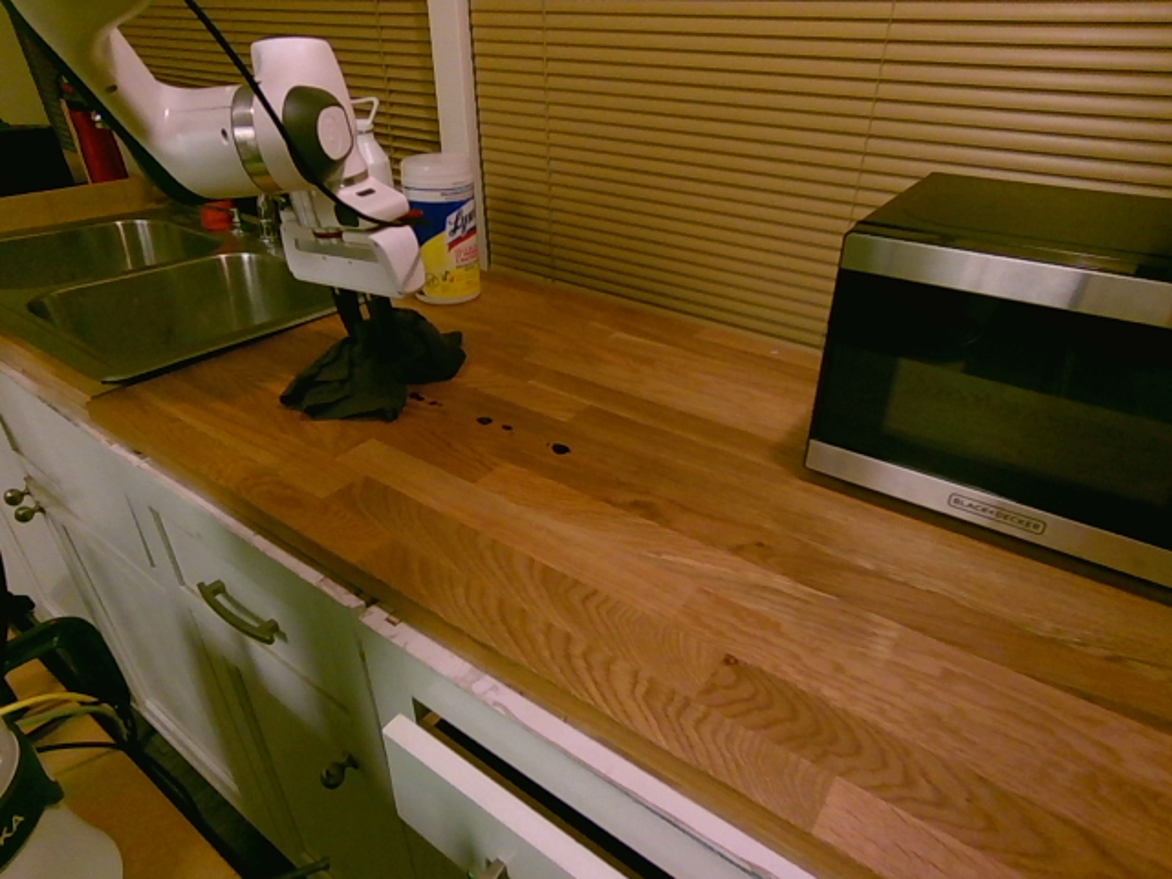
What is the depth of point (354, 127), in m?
0.747
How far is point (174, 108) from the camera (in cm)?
63.1
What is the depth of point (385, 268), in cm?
76.6
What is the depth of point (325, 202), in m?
0.740
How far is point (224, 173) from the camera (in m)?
0.648
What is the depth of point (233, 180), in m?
0.655
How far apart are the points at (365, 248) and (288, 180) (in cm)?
12.5
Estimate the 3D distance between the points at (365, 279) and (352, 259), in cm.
2.5
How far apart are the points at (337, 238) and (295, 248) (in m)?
0.095
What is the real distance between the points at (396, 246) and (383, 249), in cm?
1.5
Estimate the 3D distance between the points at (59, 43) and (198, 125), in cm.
12.3
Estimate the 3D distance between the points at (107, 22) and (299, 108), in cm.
16.3
